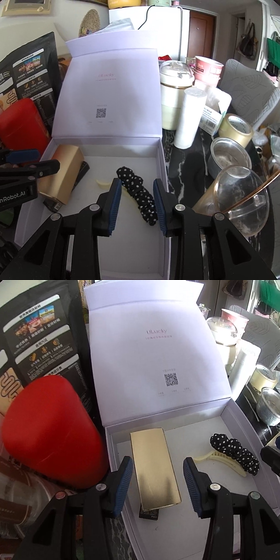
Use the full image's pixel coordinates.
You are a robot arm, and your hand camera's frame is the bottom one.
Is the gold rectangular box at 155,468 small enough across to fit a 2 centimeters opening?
No.

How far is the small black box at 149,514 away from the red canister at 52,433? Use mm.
151 millimeters.

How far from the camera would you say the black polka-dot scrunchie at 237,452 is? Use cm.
18.4 centimeters.

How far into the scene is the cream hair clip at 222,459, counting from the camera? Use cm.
20.7 centimeters.

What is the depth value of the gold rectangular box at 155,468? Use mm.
157 millimeters.

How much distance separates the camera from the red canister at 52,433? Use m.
0.091 meters.

